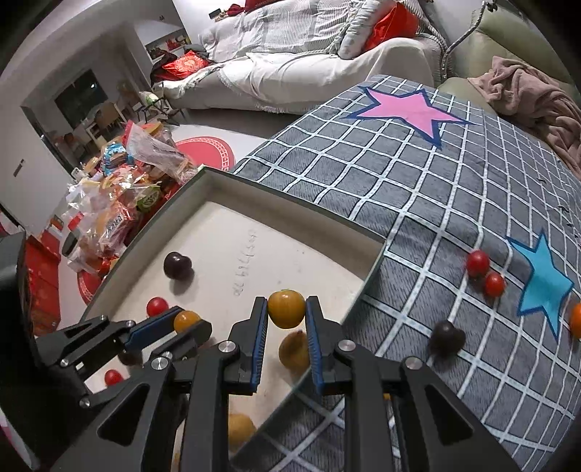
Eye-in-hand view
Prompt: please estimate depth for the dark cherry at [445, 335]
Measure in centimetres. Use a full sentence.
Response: The distance from the camera to the dark cherry at [445, 335] comes out to 10.8 centimeters.

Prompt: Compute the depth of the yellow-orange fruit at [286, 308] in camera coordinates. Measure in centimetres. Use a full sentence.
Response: From the lens, the yellow-orange fruit at [286, 308] is about 10.9 centimeters away.

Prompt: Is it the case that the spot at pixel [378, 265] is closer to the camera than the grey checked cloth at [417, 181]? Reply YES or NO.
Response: YES

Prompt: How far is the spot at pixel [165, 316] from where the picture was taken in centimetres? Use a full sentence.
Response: The camera is separated from the spot at pixel [165, 316] by 14.2 centimeters.

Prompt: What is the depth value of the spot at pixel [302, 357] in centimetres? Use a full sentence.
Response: The spot at pixel [302, 357] has a depth from the camera of 13.1 centimeters.

